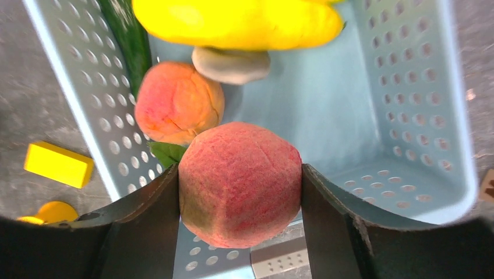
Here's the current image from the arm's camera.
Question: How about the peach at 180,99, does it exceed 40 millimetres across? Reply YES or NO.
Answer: YES

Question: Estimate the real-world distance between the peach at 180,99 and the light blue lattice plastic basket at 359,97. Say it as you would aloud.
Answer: one hundred fifty-four millimetres

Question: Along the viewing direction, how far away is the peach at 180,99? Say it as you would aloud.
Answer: one hundred fifty-nine millimetres

